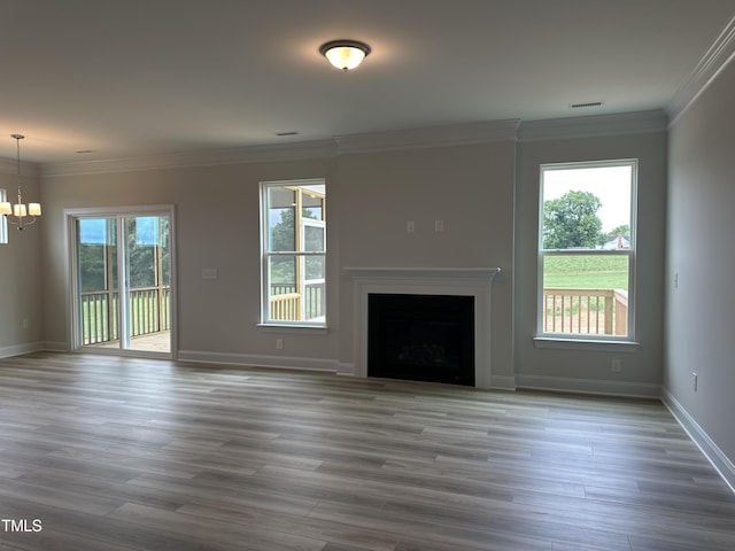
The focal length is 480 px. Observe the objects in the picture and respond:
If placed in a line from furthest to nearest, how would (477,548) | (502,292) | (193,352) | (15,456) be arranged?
1. (193,352)
2. (502,292)
3. (15,456)
4. (477,548)

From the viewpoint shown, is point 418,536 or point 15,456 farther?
point 15,456

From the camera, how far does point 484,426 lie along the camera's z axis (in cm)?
377

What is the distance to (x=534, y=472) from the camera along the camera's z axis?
2.95 m

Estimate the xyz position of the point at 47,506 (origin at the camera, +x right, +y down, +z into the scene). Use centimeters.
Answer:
(-170, 123, 255)

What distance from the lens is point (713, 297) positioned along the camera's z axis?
3129 mm

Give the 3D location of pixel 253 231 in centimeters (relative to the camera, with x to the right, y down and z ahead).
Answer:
(-141, -54, 592)

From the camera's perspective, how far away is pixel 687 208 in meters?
3.77

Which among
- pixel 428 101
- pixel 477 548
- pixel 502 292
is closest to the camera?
pixel 477 548

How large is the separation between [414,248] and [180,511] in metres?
3.41

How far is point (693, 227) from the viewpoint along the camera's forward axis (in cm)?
361

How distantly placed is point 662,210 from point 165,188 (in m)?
5.68

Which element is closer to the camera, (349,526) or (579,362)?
(349,526)

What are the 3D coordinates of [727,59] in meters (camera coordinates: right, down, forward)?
(2.18, -1.31, 2.92)

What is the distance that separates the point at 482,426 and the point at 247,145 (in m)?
4.09

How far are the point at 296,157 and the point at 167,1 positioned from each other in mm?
3271

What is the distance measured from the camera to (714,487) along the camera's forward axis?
2766 millimetres

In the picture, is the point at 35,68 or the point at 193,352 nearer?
the point at 35,68

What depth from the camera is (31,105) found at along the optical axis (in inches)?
161

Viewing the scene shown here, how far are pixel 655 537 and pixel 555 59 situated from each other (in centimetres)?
284

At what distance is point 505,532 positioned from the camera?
2.31 metres

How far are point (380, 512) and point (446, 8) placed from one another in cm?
266

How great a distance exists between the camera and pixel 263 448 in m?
3.34
